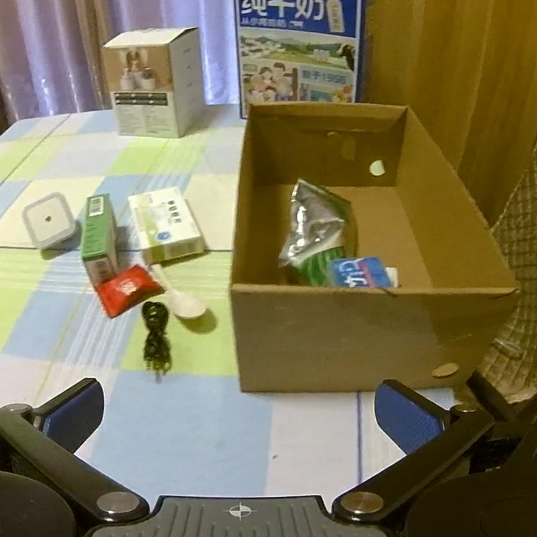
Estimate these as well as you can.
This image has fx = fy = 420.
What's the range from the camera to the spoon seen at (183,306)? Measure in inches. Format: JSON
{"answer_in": 16.8}
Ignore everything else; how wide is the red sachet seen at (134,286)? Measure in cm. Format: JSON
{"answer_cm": 3.9}
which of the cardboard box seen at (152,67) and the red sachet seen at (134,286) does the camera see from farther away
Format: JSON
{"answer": "cardboard box"}
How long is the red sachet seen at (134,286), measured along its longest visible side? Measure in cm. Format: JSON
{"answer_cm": 6.2}
